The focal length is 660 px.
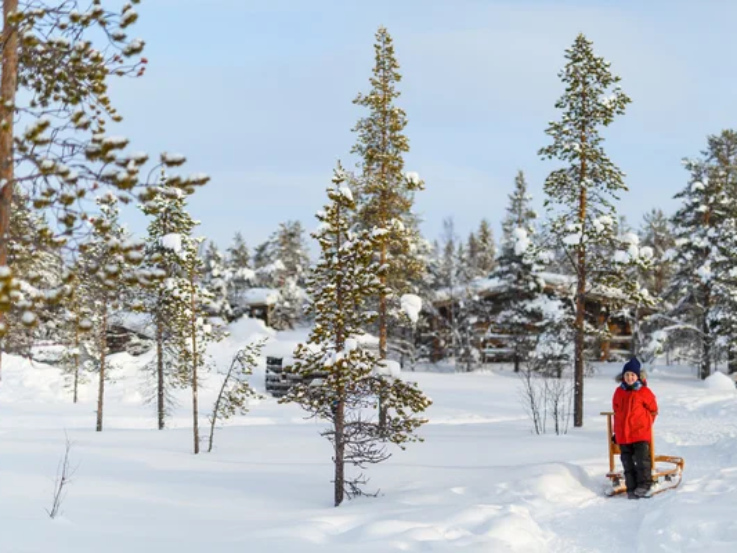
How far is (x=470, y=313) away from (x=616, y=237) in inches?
982

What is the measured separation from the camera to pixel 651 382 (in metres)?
33.8

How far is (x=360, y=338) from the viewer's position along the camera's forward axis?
47.1ft

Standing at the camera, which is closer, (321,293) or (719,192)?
(321,293)

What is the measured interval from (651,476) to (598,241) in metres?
11.6

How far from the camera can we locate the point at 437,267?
5541 cm

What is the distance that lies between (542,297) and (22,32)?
3702cm

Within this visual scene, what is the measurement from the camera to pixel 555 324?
23.5m

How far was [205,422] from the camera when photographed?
93.0 ft

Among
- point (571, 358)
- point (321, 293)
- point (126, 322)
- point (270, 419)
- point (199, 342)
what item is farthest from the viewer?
point (126, 322)

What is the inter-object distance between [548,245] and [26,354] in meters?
18.1

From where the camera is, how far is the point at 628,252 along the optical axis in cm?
2066

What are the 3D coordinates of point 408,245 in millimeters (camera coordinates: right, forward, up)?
(1396, 23040, 1082)

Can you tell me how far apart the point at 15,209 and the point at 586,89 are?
62.4 ft

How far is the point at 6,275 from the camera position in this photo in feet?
15.8

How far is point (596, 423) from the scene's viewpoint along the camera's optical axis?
877 inches

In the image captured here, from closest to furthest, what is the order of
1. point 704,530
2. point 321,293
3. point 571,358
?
point 704,530
point 321,293
point 571,358

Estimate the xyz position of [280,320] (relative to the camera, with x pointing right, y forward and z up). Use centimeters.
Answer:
(-724, 5426, -357)

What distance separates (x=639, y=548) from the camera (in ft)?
25.7

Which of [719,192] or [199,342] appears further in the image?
[719,192]

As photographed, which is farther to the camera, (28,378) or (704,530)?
(28,378)

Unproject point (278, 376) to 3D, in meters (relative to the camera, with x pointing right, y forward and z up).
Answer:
(-4.85, 35.74, -5.41)

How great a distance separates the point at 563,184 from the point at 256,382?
73.0 feet
